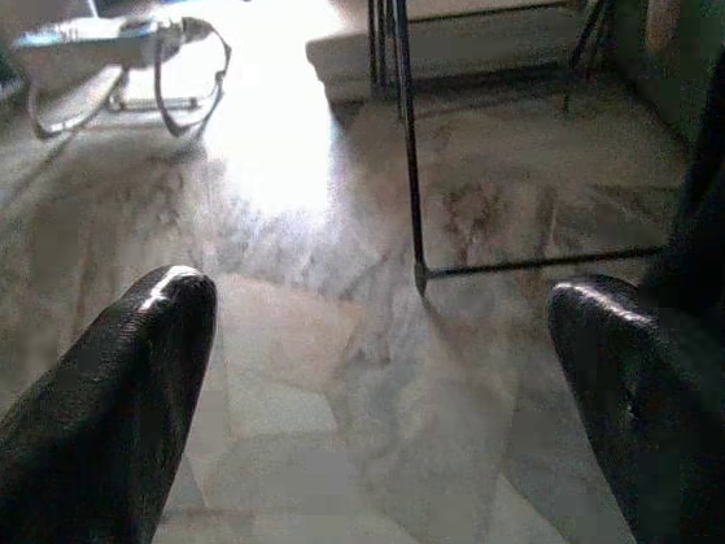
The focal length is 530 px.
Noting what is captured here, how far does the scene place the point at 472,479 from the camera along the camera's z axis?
75.8 centimetres

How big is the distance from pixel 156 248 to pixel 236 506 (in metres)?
0.63

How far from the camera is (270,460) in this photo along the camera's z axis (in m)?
0.80

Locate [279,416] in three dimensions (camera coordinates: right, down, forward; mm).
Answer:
(-134, 233, 851)

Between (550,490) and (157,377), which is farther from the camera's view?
(550,490)

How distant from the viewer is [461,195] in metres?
1.21

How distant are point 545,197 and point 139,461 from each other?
3.950 feet

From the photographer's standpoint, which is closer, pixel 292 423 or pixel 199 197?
pixel 292 423

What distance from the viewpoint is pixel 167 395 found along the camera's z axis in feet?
0.25

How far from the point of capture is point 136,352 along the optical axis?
0.07m

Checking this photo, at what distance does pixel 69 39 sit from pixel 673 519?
155.5 cm

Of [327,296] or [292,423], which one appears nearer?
[292,423]

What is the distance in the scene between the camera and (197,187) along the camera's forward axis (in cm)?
132.3

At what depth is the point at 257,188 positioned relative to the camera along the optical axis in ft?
4.25

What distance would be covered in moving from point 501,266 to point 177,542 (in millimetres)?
690

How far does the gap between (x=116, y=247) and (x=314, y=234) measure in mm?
456

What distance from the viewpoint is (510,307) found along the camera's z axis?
962 millimetres

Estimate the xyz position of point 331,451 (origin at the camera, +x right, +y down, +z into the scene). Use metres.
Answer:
(-0.048, 0.273, 0.805)

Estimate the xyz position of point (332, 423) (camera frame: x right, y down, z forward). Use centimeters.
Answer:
(-4.8, 24.0, 83.4)

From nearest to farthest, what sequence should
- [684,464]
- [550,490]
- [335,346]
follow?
[684,464]
[550,490]
[335,346]

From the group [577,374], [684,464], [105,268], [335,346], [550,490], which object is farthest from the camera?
[105,268]

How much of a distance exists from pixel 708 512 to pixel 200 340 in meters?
0.08

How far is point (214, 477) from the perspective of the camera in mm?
791
